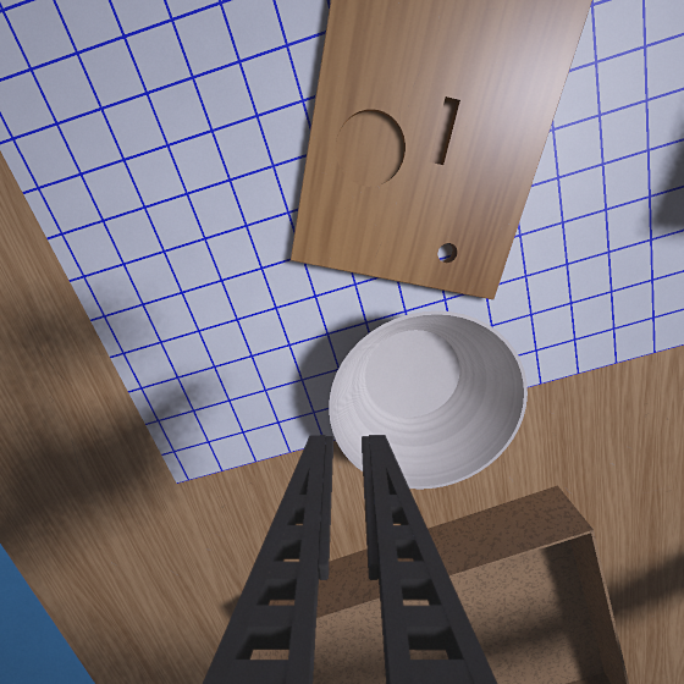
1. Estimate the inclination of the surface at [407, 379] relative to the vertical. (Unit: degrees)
Approx. 90 degrees.
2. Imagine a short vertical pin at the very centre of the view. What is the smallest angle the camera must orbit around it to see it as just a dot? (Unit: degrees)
Approx. 19 degrees.
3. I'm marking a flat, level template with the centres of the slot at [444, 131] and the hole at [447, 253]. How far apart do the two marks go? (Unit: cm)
Approx. 6.1 centimetres.
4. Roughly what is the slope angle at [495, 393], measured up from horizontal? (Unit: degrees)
Approx. 63 degrees.
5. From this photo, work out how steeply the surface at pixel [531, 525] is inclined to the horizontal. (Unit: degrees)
Approx. 90 degrees.
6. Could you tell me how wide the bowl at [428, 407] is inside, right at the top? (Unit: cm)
Approx. 10.4 centimetres.
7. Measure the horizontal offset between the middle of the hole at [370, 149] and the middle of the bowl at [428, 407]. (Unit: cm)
Approx. 13.4 centimetres.
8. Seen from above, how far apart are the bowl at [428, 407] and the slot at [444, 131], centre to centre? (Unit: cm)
Approx. 13.9 centimetres.
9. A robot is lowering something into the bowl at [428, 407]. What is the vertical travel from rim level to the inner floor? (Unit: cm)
Approx. 4.2 centimetres.
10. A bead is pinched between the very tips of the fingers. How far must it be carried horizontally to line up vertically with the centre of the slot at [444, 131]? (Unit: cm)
Approx. 10.8 centimetres.
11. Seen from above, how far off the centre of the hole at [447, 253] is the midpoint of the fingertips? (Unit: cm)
Approx. 7.0 centimetres.
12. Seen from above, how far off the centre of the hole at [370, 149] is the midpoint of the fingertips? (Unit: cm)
Approx. 8.7 centimetres.
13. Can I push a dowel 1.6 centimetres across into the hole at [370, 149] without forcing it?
Yes.
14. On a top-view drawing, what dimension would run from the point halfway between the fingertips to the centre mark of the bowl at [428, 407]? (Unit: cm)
Approx. 6.7 centimetres.
